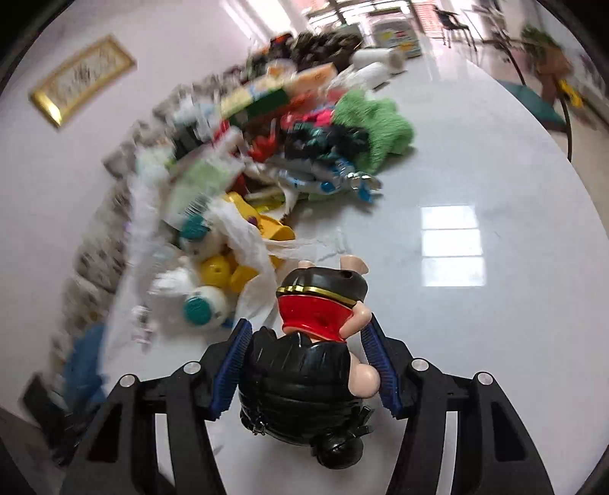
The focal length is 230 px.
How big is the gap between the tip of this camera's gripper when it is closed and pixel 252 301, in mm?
75

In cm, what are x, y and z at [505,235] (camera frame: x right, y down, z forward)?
(15.9, -2.4, 13.6)

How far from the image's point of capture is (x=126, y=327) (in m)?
0.342

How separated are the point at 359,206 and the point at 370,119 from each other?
0.350 feet

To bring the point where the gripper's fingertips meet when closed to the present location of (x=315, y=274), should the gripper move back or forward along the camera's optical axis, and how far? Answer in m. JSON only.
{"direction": "back", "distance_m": 0.027}

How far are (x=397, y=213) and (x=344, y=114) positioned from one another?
0.141 m

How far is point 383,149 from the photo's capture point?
0.686 ft

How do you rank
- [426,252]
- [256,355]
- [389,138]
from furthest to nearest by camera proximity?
[389,138] > [426,252] > [256,355]

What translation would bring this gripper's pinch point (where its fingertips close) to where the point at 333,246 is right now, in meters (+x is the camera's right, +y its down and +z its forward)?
(0.023, -0.053, 0.080)

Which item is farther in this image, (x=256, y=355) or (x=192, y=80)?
(x=192, y=80)

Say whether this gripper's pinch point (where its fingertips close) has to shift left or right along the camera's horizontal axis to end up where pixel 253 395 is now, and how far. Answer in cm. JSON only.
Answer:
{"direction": "left", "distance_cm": 2.3}

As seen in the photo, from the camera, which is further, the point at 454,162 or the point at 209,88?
the point at 209,88

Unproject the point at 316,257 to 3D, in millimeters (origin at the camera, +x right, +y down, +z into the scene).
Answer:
(9, -6, 212)

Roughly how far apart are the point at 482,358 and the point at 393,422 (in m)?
0.072

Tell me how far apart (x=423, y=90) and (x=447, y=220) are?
28.9cm

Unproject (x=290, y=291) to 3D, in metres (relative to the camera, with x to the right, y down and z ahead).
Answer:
(-0.007, 0.012, 0.102)

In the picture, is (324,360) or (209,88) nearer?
(324,360)

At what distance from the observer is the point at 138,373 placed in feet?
0.865

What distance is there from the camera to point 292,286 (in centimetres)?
10.2

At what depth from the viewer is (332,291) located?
98mm

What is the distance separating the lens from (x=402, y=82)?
0.313 meters

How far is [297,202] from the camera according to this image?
26.3 cm

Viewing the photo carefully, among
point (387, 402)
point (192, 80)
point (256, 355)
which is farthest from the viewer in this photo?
point (192, 80)

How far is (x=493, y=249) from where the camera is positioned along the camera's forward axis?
137mm

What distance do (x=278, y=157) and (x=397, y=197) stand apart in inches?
4.87

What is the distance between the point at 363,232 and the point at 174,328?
0.841 ft

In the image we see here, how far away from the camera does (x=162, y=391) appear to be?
6.2cm
